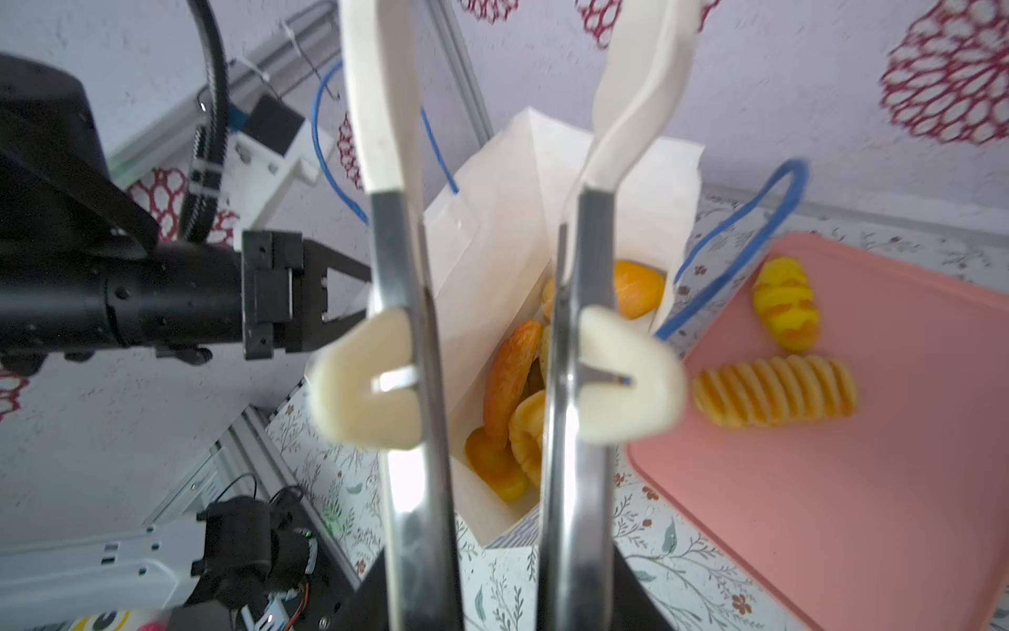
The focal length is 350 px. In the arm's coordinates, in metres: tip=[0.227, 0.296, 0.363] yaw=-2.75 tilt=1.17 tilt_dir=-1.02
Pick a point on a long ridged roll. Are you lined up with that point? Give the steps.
Long ridged roll: at (775, 390)
Where the gripper would land if lowered straight down: (497, 508)
Offset right in the picture ≈ 0.183 m
Offset up in the picture ≈ 0.137 m
Picture right, in the arm's axes = (cos(yaw), sin(yaw)) = (cos(-2.75), sin(-2.75)) = (-0.924, -0.382)
Picture up, in the arm's axes = (-sin(yaw), cos(yaw)) = (0.382, -0.924)
Move = offset right · picture right + offset up · picture up = 0.183 · (-0.924, -0.382) + 0.137 · (0.382, -0.924) = (-0.117, -0.196) m
Target = tip + move = (0.227, 0.296) + (-0.117, -0.196) = (0.110, 0.100) m
Length of the move = √((-0.117)² + (-0.196)²) = 0.228 m
Lined up (within 0.02 m)? 0.228 ≥ 0.02, so no
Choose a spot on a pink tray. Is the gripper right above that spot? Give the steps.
Pink tray: at (819, 519)
Where the gripper would land if lowered straight down: (497, 508)
Offset right in the picture ≈ 0.183 m
Offset up in the picture ≈ 0.036 m, ignoring height (the point only appears below the landing spot because of the viewpoint)
Picture right, in the arm's axes = (cos(yaw), sin(yaw)) = (cos(-2.75), sin(-2.75)) = (-0.924, -0.382)
Picture up, in the arm's axes = (-sin(yaw), cos(yaw)) = (0.382, -0.924)
Move = offset right · picture right + offset up · picture up = 0.183 · (-0.924, -0.382) + 0.036 · (0.382, -0.924) = (-0.155, -0.103) m
Target = tip + move = (0.227, 0.296) + (-0.155, -0.103) = (0.072, 0.193) m
Length of the move = √((-0.155)² + (-0.103)²) = 0.186 m
Lined up (within 0.02 m)? 0.186 ≥ 0.02, so no
